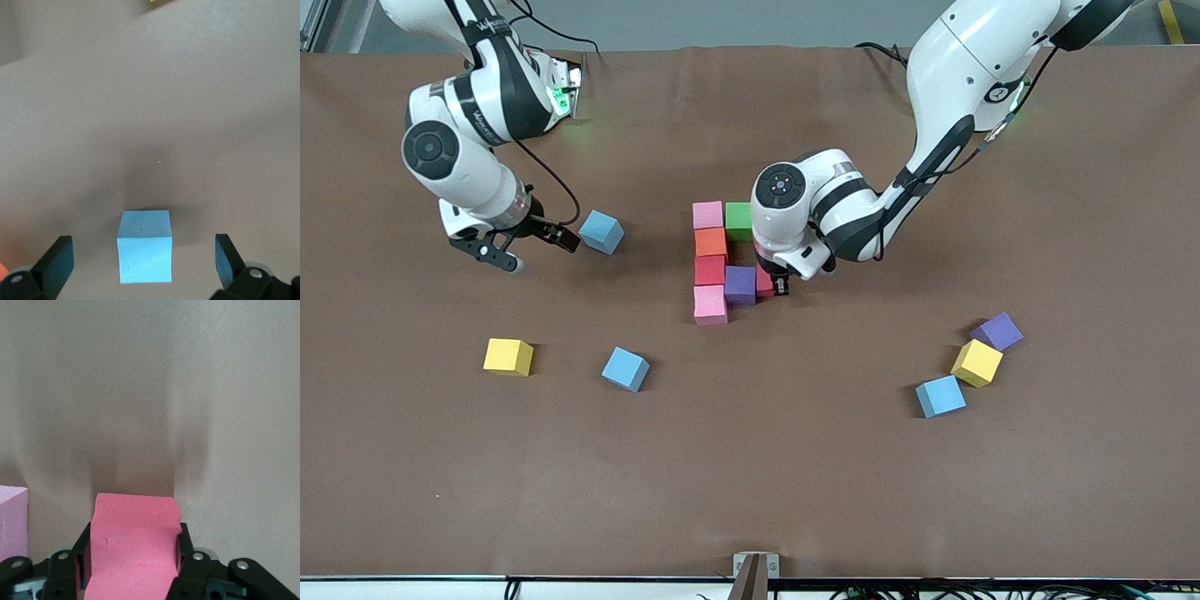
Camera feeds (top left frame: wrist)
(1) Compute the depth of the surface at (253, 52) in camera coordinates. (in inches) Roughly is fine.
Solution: It's 10 in away.
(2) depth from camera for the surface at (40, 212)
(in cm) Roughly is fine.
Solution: That's 32 cm.
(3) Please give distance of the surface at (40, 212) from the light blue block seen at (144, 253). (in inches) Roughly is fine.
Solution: About 6 in apart.
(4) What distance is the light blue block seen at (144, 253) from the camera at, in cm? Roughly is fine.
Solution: I'd estimate 26 cm.
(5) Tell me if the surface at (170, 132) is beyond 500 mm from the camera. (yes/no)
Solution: no
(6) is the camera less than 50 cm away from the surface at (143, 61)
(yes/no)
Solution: yes
